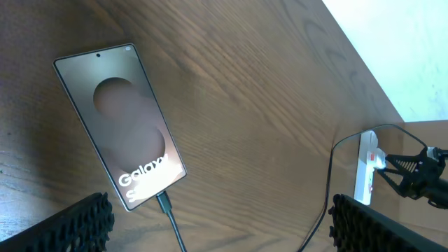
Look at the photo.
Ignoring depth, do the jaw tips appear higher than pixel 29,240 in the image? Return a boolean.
True
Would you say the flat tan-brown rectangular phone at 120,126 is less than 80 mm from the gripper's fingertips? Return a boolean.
False
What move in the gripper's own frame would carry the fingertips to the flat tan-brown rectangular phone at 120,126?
Left: 111 mm / down: 32 mm / forward: 142 mm
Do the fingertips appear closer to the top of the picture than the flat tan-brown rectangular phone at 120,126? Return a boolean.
False
